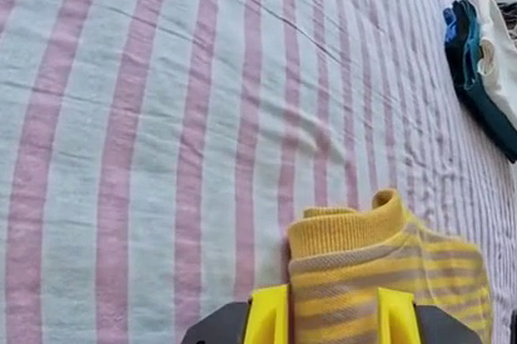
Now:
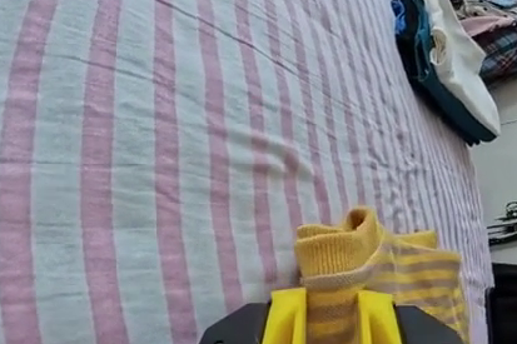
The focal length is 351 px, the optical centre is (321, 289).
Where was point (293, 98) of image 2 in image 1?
[333, 82]
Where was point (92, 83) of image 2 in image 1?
[133, 35]
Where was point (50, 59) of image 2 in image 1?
[96, 9]
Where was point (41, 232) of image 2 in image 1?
[61, 160]
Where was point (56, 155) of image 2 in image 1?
[89, 94]
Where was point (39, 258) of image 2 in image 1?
[54, 183]
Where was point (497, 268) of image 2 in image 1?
out of view
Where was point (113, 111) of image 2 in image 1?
[150, 63]
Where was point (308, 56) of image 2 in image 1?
[352, 47]
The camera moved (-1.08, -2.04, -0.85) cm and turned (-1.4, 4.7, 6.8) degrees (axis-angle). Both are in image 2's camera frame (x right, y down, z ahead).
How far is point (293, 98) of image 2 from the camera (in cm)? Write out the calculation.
Match in image 1: (333, 82)
Lens distortion: too large to triangulate
Estimated depth ≈ 28.6 cm
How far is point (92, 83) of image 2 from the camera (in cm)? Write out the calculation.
Match in image 1: (133, 35)
Lens distortion: too large to triangulate
Estimated depth ≈ 13.9 cm
